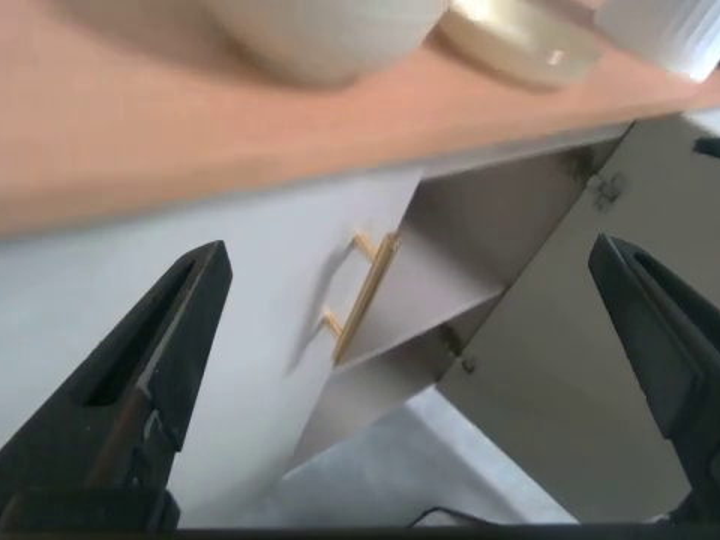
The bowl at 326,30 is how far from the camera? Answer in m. About 0.218 metres from the camera.
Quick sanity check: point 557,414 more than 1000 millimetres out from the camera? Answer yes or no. no
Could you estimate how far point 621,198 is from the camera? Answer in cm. It's roughly 64.2 centimetres from the lens.
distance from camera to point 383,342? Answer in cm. Its depth is about 65.2 centimetres.
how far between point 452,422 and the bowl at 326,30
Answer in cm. approx 99.0 centimetres
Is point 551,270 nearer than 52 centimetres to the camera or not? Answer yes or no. no
